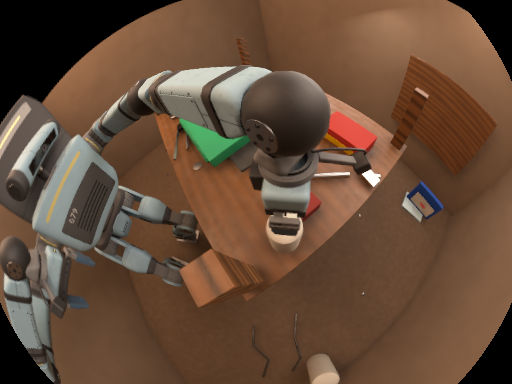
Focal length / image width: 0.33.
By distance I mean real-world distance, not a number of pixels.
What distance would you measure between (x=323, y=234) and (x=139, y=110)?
0.607 metres

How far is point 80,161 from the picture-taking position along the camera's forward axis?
14.03 inches

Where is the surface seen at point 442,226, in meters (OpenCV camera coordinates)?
(1.977, 0.366, 0.951)

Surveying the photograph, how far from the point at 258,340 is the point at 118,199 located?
133.5 centimetres

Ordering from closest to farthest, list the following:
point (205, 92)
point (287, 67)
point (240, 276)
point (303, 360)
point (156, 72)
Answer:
1. point (205, 92)
2. point (240, 276)
3. point (303, 360)
4. point (156, 72)
5. point (287, 67)

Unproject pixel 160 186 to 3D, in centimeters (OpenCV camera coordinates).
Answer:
(-115.4, -6.6, 180.6)

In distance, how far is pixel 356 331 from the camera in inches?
31.45

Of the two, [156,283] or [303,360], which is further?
[156,283]

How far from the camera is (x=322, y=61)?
1.495 metres

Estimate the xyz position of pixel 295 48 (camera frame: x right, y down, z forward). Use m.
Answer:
(0.533, -1.935, 1.639)

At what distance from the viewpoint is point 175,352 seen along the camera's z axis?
0.882m

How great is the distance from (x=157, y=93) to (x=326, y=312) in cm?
145.1

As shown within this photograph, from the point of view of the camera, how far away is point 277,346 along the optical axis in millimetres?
869

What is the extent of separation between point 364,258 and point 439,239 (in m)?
1.006

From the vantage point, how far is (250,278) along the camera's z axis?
0.960 ft

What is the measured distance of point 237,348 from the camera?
894mm

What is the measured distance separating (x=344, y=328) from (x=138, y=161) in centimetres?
321.6

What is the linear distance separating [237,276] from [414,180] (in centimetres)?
208.3

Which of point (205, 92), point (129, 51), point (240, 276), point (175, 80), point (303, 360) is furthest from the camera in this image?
point (129, 51)

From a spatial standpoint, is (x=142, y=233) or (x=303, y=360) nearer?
(x=303, y=360)

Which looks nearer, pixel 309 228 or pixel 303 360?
pixel 309 228

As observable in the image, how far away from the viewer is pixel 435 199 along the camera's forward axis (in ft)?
2.827

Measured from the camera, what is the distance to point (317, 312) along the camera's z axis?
0.958 metres
